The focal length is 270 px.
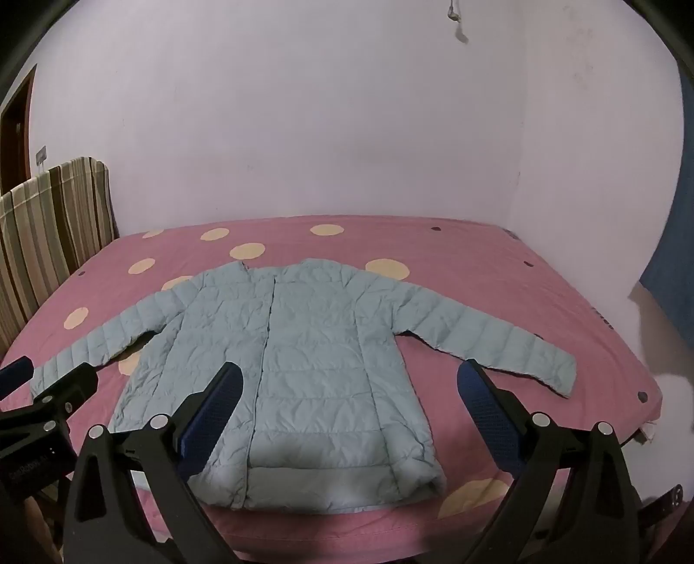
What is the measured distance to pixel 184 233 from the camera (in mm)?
869

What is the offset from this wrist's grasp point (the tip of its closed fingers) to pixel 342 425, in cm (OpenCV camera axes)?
(-1.1, 13.1, 17.1)

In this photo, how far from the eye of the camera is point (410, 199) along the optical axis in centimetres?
98.5

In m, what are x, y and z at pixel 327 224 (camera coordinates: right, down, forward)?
(-0.080, -0.229, 0.897)

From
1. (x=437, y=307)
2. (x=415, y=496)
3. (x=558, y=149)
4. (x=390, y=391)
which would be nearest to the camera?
(x=415, y=496)

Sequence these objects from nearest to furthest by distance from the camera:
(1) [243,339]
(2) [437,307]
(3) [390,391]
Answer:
(3) [390,391], (1) [243,339], (2) [437,307]

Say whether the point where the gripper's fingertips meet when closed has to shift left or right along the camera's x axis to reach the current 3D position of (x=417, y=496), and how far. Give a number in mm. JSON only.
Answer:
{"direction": "right", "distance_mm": 73}

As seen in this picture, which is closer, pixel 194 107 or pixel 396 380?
pixel 396 380

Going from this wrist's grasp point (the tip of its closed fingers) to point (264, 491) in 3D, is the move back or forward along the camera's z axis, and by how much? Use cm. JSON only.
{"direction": "forward", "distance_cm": 8.0}

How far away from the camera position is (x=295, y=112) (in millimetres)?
782

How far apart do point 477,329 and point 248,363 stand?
0.42m

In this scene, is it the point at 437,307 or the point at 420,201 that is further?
the point at 420,201

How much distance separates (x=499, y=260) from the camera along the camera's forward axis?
0.76 metres

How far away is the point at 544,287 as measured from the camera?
0.63 meters

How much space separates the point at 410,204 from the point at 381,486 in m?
0.96

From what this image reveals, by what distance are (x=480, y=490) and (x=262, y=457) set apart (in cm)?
26.3

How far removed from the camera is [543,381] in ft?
1.15

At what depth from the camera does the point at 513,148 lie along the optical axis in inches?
34.19

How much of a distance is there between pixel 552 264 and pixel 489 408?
1.02 m

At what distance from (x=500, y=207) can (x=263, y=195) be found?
1.01 m

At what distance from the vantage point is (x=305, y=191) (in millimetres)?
945

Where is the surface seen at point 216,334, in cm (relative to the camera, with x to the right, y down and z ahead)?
(-23.4, 7.7, 41.8)

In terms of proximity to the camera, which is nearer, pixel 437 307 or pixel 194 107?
pixel 437 307

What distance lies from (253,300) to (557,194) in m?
1.06

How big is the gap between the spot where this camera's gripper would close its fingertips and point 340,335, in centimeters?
32.0

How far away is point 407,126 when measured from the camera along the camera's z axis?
0.83 metres

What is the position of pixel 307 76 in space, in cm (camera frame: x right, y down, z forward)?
(-15.4, -76.2, 71.0)
